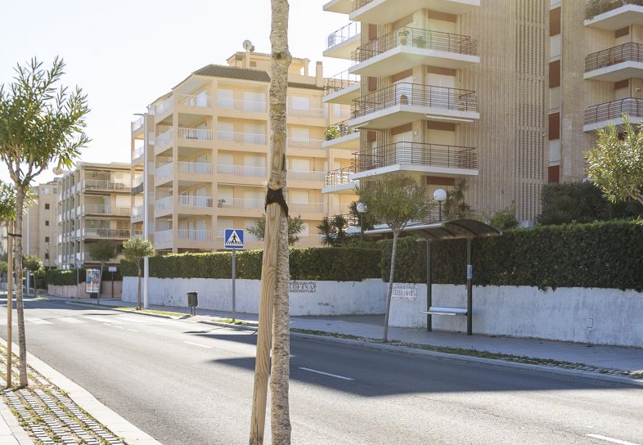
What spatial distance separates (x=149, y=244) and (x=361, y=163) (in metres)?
17.1

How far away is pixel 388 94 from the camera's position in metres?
43.2

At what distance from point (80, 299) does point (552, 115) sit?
127ft

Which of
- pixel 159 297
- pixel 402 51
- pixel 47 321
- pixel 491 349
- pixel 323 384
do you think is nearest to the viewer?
pixel 323 384

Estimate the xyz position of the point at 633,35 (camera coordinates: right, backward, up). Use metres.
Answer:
(16.11, -42.10, 9.65)

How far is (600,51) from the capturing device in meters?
42.2

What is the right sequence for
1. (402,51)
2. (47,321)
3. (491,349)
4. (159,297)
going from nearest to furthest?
1. (491,349)
2. (47,321)
3. (402,51)
4. (159,297)

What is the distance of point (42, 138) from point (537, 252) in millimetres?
13162

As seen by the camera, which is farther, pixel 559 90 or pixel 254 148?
pixel 254 148

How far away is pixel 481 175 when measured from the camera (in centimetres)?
4246

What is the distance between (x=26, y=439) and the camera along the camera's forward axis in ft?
27.0

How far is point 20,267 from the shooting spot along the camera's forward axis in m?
13.6

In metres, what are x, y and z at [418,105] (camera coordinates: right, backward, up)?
(4.82, -40.90, 5.84)

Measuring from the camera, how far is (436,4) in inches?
1637

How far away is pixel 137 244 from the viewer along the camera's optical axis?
2134 inches

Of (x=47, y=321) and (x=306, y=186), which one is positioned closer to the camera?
(x=47, y=321)

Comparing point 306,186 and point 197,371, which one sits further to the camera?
point 306,186

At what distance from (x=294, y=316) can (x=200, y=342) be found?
43.0 feet

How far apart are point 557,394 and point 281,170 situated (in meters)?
9.04

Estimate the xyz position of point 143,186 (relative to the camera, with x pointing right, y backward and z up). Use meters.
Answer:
(-15.57, -72.87, 3.13)

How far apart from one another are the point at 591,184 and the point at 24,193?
90.7ft

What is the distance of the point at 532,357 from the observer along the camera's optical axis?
54.5 ft

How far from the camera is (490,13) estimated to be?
42783 mm
